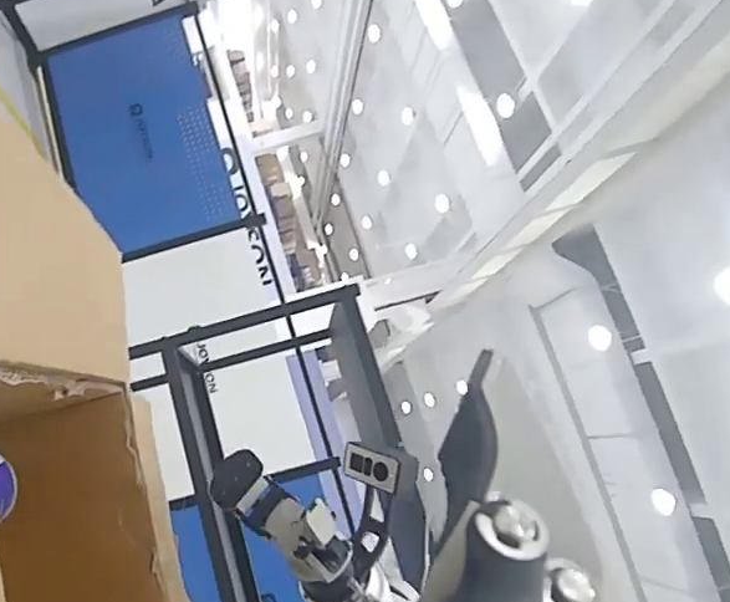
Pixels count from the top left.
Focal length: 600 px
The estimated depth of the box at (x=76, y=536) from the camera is 0.45 m.
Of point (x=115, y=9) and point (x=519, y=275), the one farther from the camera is point (x=519, y=275).
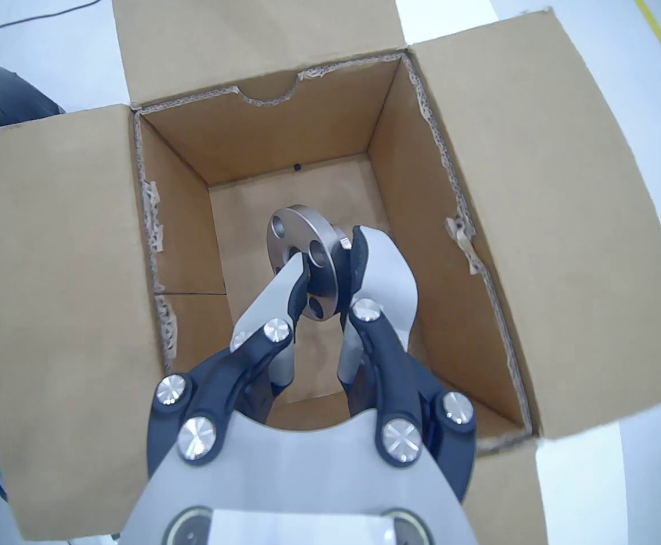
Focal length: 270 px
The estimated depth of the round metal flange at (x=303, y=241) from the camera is 0.13 m.
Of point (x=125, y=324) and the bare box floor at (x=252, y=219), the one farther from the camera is the bare box floor at (x=252, y=219).
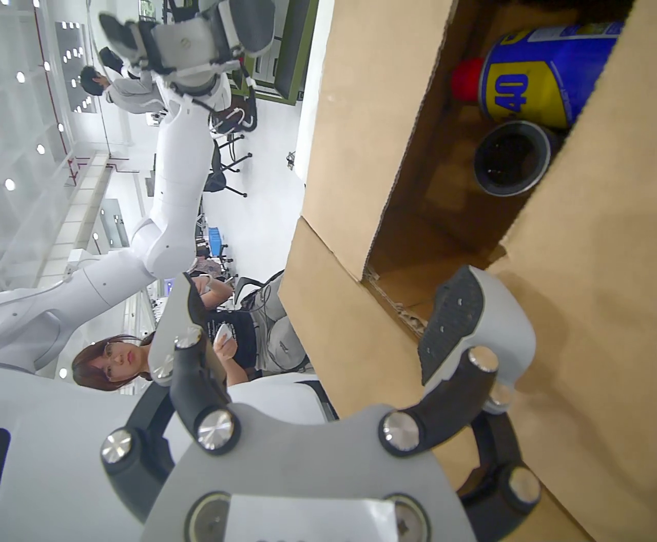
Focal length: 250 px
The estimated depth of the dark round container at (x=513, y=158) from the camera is 0.16 m.
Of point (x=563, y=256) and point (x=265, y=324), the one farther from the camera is point (x=265, y=324).
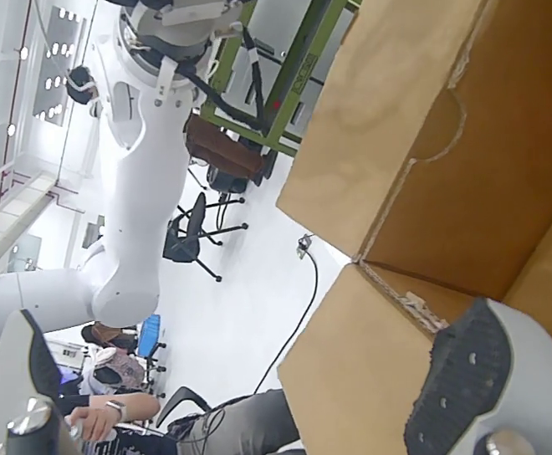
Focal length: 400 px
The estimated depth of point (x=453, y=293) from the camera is 0.35 m.
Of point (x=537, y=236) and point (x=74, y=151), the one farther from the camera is point (x=74, y=151).
